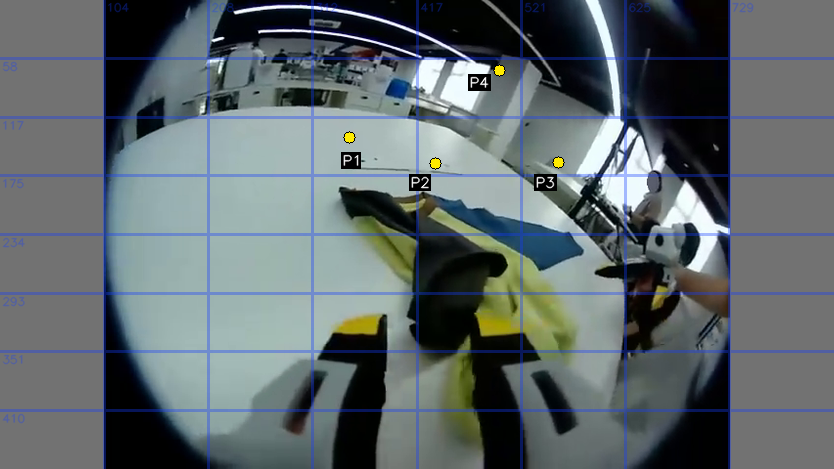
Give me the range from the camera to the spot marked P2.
The camera is 1.7ft from the spot marked P2.

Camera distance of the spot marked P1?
It's about 1.5ft away.

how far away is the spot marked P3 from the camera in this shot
Estimated at 12.9ft.

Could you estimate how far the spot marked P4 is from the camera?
Approximately 11.0ft.

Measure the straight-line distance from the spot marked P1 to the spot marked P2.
Somewhere around 0.8ft.

